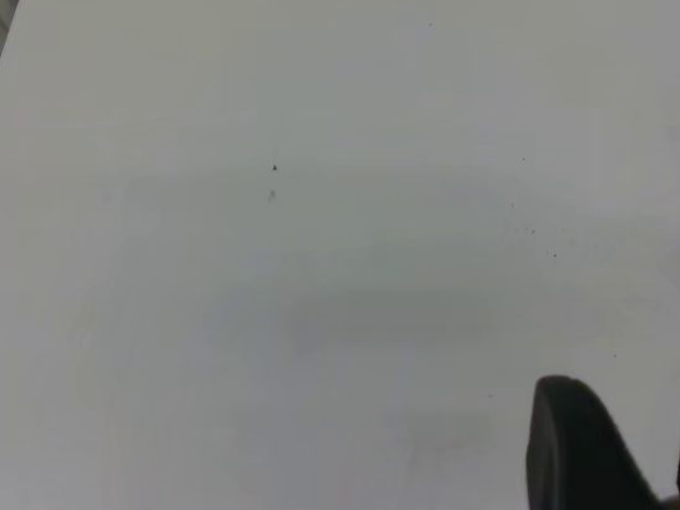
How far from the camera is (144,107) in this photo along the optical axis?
53.2cm

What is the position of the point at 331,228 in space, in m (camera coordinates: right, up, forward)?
(-0.006, 0.017, 0.481)

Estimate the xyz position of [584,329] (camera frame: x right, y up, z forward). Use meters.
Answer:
(0.141, -0.043, 0.441)

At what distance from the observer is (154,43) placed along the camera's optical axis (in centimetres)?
55.9

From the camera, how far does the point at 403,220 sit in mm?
481

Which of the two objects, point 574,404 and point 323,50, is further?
point 323,50

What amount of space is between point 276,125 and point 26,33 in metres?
0.21

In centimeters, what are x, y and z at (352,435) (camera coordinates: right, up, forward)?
(0.7, -10.0, 42.1)

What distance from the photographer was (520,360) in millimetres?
435

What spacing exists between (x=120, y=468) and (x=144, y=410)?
33 millimetres

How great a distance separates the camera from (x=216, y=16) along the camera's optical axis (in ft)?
1.86

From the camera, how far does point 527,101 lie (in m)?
0.52

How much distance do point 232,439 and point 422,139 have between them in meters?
0.23

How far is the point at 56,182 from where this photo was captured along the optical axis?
50.8 centimetres

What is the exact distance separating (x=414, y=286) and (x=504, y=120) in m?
0.14

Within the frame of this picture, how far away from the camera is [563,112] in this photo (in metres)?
0.51

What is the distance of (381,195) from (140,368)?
0.18 metres

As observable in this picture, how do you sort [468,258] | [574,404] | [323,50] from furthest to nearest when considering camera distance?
[323,50] → [468,258] → [574,404]

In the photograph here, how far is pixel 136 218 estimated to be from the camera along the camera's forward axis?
19.35 inches

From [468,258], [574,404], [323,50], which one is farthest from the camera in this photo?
[323,50]

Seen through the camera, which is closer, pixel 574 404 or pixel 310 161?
pixel 574 404

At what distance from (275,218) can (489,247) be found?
0.14 metres
